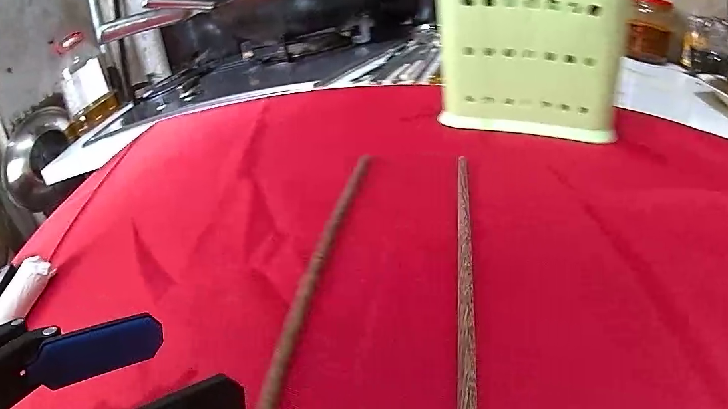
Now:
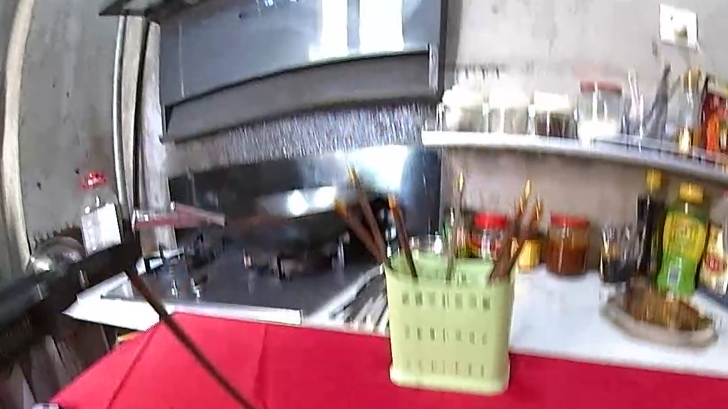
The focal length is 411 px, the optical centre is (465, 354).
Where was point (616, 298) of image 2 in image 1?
[716, 84]
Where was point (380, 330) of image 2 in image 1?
[422, 83]
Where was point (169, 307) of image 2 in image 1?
[152, 121]
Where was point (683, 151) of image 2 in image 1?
out of view
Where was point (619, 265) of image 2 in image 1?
[710, 57]
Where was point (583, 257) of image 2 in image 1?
[665, 43]
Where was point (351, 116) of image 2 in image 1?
out of view
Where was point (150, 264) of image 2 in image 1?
[138, 96]
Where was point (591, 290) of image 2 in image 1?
[680, 78]
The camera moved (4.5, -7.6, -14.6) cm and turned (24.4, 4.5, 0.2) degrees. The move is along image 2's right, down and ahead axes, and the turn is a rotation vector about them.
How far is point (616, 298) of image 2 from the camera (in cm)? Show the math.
In image 1: (716, 84)
Lens distortion: too large to triangulate
Estimated depth ≈ 68.6 cm
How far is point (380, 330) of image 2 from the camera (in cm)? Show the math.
In image 1: (422, 83)
Lens distortion: too large to triangulate
Estimated depth ≈ 60.7 cm
